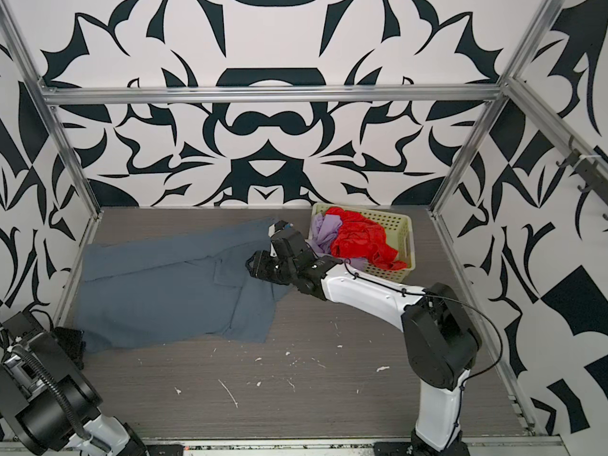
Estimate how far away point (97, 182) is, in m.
1.194
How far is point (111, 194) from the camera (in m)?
1.232
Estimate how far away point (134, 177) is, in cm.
119.0
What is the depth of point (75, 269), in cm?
114.3
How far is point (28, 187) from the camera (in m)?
0.929
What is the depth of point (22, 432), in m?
0.431
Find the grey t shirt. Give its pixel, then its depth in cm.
(198, 279), 105.1 cm
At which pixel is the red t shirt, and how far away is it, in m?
(358, 237), 1.003 m
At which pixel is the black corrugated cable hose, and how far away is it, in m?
(84, 432), 0.508 m
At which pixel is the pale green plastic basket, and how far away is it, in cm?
(398, 228), 114.0 cm
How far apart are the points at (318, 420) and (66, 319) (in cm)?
71.9
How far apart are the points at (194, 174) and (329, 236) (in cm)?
47.8
